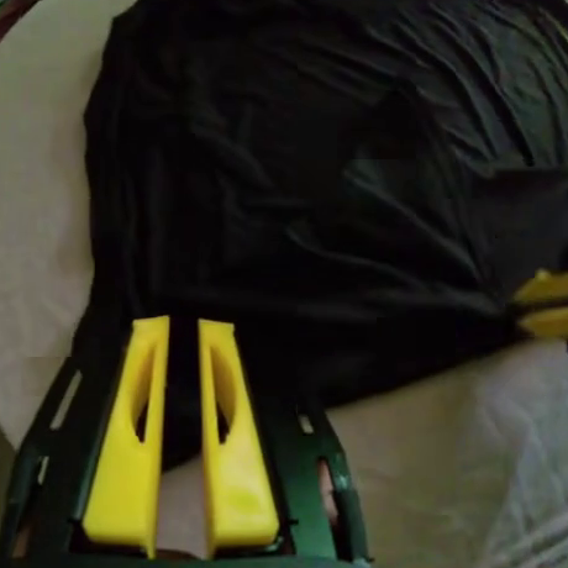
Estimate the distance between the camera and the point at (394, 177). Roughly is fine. 11 inches
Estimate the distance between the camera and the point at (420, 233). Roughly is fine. 10 inches
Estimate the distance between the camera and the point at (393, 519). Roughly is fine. 8 inches
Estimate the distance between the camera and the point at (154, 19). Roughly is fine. 12 inches
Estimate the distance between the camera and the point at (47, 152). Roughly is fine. 10 inches
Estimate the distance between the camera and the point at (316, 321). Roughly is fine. 9 inches
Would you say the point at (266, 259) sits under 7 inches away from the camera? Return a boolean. false
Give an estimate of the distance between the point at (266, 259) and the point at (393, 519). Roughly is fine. 8 inches
